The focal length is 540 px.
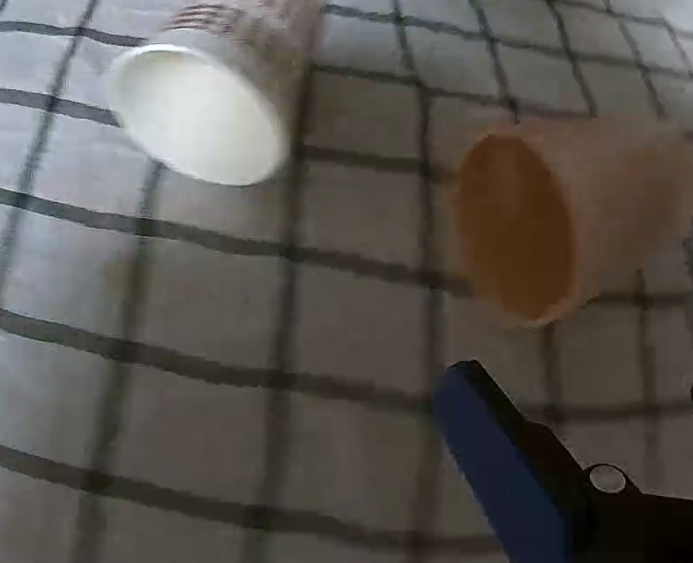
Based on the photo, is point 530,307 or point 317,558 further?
point 530,307

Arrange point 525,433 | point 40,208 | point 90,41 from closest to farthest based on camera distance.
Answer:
point 525,433 < point 40,208 < point 90,41

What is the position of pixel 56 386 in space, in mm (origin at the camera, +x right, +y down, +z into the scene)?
(-106, 42, 180)

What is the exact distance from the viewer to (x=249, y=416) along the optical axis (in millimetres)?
192

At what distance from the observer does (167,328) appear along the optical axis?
7.77 inches

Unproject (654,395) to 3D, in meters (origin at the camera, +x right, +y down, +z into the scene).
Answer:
(0.149, 0.057, 0.224)

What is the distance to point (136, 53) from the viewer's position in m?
0.17

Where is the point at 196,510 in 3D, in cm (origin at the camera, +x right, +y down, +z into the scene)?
(-4.9, 8.2, 17.5)

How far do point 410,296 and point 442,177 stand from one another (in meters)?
0.06

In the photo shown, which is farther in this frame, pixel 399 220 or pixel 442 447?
pixel 399 220

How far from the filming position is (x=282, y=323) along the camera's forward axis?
0.21 meters

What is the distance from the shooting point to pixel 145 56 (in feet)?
0.55

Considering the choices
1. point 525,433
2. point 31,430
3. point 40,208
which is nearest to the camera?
point 525,433

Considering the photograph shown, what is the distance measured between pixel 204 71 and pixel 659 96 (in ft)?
0.97

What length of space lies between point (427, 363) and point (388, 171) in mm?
86

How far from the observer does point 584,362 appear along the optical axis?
0.22 meters

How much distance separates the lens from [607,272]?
182 millimetres

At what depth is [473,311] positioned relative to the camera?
223 millimetres

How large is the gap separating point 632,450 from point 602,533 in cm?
17.6

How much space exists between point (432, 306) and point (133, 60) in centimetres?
14.9

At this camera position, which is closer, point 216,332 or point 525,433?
point 525,433

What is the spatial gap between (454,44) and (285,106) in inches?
5.65

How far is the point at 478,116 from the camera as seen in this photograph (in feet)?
0.86
